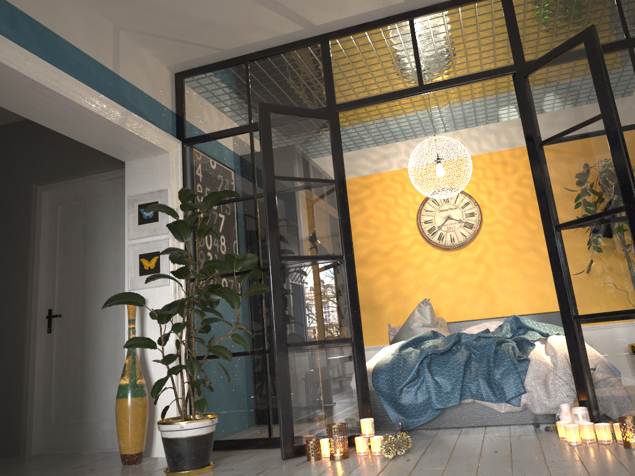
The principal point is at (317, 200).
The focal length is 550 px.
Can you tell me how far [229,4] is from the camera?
3836mm

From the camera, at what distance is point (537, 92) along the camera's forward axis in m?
3.60

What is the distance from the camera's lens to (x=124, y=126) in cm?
384

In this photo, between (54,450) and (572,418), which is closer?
(572,418)

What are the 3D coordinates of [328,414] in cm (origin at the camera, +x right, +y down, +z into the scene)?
(7, 134, 344)

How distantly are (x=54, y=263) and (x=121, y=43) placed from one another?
2138mm

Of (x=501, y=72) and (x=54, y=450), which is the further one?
(x=54, y=450)

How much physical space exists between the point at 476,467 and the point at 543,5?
3.00 m

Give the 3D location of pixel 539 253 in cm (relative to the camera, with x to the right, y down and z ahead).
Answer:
(240, 57, 595)

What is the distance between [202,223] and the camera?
3.72 metres

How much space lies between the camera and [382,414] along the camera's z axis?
402 cm

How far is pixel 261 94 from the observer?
4.37m

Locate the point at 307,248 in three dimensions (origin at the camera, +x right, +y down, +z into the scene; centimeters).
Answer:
(-6, 32, 369)

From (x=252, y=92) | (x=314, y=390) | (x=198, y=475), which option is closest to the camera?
(x=198, y=475)

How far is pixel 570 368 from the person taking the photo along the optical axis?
362 centimetres

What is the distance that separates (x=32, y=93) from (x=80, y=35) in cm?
57

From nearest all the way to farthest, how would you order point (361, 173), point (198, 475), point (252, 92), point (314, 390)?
point (198, 475)
point (314, 390)
point (252, 92)
point (361, 173)

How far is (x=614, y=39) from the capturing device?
11.8 feet

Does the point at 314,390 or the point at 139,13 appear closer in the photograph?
the point at 314,390

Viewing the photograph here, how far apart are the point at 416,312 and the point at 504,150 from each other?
225 centimetres

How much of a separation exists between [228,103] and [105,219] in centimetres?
155

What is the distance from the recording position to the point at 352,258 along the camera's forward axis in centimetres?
382

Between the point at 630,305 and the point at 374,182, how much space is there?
13.0ft
